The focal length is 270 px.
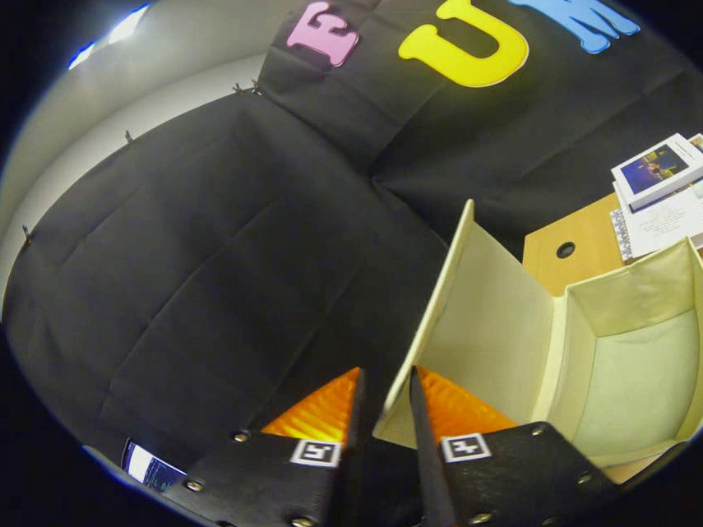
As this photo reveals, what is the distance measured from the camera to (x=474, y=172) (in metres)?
0.73

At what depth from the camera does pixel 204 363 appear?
51.1 cm

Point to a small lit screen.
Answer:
(151, 467)

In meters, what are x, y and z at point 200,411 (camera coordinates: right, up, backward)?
(-0.363, -0.382, -0.456)

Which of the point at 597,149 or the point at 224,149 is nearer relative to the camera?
the point at 597,149

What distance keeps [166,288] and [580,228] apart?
1.04 metres

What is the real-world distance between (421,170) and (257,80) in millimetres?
815

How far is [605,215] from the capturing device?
0.44 metres

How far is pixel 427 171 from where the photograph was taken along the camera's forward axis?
2.700 ft

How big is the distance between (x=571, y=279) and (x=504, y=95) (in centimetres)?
56.7

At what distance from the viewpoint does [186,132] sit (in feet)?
2.16

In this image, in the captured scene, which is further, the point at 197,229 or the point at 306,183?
the point at 306,183

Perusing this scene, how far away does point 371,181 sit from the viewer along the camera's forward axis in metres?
0.92

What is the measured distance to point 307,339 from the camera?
650mm

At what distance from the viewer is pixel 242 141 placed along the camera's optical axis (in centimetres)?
74.4

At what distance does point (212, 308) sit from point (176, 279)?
0.397ft

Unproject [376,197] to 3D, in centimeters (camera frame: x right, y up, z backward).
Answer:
(8.4, 26.0, -90.2)

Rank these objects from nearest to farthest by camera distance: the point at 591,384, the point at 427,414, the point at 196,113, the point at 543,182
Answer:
the point at 427,414 < the point at 591,384 < the point at 543,182 < the point at 196,113
